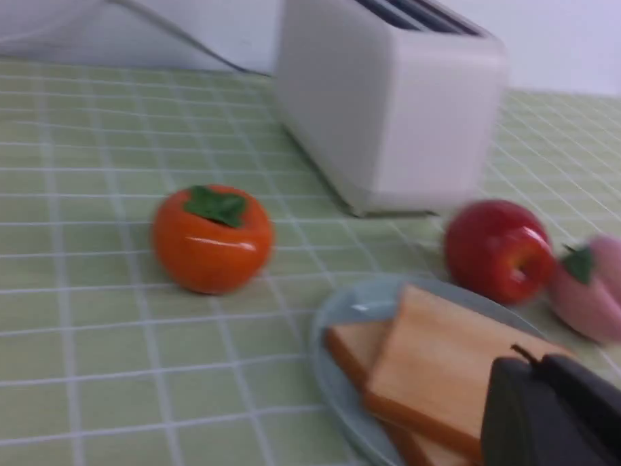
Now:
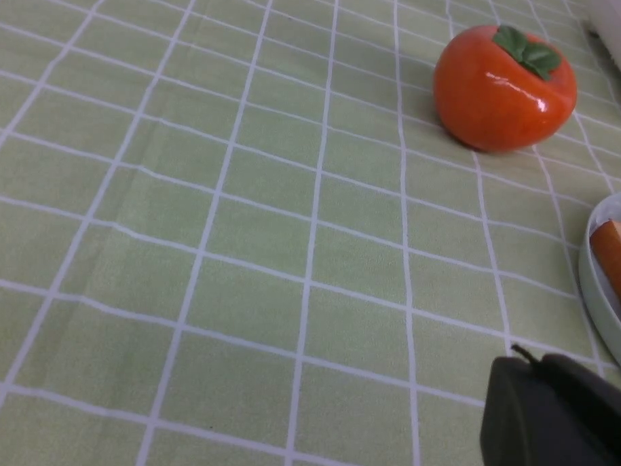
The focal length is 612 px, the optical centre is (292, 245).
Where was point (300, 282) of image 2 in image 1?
out of view
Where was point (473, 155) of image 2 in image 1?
[211, 300]
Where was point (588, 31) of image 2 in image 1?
[285, 132]
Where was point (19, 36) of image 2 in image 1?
out of view
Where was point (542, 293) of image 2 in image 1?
[294, 414]
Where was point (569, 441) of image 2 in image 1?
on the gripper
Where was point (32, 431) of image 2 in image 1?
out of view
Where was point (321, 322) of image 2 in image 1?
out of view
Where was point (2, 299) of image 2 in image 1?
out of view
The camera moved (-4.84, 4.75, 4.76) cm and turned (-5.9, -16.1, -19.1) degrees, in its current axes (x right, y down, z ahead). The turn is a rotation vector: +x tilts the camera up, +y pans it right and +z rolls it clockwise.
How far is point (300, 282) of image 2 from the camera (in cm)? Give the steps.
Match in image 1: out of view, so can't triangulate
Estimated depth ≈ 25.4 cm
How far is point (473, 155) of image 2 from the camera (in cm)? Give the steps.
Match in image 1: (211, 300)
Lens distortion: small
Without the rotation = (211, 300) rotated by (5.9, 16.1, 19.1) degrees = (378, 237)
Shift in x = 378 - 473 = -95 px
Pixels from centre = 378 - 292 = 86 px
Depth = (focal length · move right - pixels from centre · move ahead) / shift = (612 · (-4.84) - 86 · 4.76) / (-95) = (-2962.08 - 409.36) / (-95) = -3371.44 / (-95) = 35.5 cm
